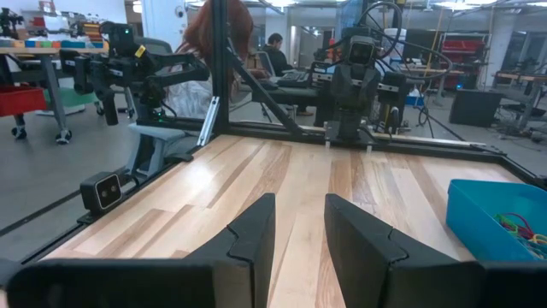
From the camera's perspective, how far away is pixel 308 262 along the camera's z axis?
0.338 m

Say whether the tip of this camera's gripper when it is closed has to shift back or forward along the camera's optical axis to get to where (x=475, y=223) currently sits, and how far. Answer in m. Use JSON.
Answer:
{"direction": "forward", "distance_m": 0.243}

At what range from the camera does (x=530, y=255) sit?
0.267 m

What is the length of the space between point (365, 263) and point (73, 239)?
41.3 cm

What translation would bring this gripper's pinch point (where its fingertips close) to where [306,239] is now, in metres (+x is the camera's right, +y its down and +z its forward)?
(0.034, 0.095, 0.269)

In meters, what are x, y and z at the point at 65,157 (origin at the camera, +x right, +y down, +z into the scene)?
(-2.043, 0.015, 2.681)

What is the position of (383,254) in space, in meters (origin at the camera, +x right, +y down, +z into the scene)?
(0.024, 0.022, 0.062)

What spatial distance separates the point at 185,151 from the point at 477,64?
4.542m

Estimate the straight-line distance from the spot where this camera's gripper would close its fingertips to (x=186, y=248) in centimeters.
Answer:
28.9

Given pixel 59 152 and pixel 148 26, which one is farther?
pixel 148 26

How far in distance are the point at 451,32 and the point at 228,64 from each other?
14.116ft

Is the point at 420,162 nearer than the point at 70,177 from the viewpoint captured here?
Yes

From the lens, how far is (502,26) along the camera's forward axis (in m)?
3.675

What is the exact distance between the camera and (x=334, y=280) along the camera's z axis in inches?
12.30

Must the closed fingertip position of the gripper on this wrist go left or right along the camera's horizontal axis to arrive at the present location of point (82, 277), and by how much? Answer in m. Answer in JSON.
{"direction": "left", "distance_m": 0.035}

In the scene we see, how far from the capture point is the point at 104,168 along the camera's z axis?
8.216 feet

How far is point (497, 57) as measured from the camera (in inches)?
148.53

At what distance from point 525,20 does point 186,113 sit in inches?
187.40

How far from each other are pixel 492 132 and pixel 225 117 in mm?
4398

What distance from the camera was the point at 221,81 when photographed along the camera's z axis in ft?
2.482

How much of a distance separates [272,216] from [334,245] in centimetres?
2.4

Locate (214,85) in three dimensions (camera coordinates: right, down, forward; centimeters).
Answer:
(-16.6, -19.4, 76.4)

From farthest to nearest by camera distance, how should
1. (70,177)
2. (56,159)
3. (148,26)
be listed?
(148,26), (56,159), (70,177)

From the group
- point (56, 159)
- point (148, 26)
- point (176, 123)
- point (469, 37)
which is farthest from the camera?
point (469, 37)

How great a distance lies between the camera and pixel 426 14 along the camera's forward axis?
389.9 cm

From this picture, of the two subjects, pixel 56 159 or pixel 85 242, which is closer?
pixel 85 242

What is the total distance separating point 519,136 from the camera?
3.616 metres
